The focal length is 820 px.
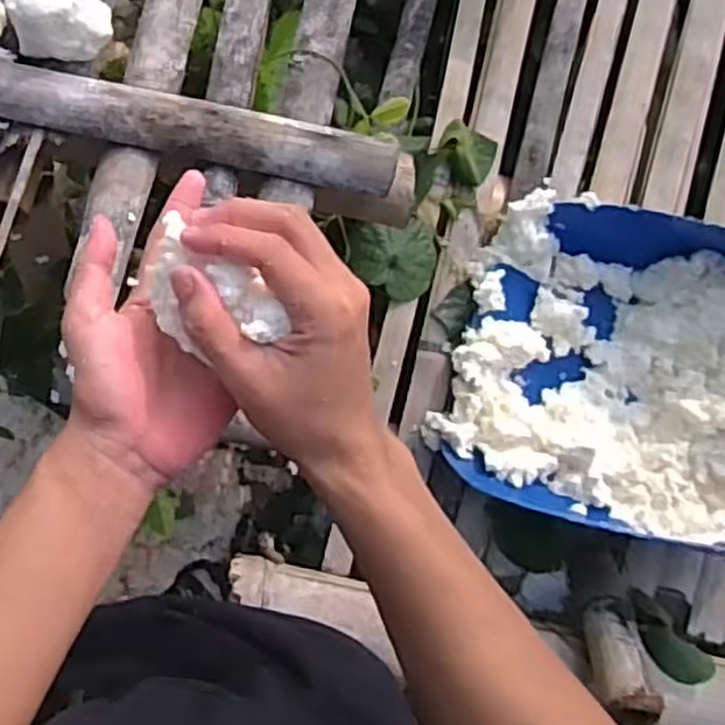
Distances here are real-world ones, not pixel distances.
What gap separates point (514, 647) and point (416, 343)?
453mm

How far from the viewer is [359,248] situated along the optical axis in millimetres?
805

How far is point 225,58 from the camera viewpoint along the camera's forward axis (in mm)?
631

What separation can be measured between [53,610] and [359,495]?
15.9 centimetres

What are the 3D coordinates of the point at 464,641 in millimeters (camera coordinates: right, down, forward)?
(43, 132, 417)

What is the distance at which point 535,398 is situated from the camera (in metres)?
0.843

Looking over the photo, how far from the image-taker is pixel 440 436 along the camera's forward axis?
2.706 ft

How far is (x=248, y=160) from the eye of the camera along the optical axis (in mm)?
613

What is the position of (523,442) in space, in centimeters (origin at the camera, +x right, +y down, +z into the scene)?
(14.2, 7.1, 82.2)

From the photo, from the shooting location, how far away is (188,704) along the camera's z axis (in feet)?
1.206

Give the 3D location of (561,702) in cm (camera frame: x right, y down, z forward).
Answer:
(8.6, 15.5, 41.3)

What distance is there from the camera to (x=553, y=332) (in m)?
0.847

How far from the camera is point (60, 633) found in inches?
15.37

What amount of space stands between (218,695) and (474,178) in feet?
1.980

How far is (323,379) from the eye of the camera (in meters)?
0.393
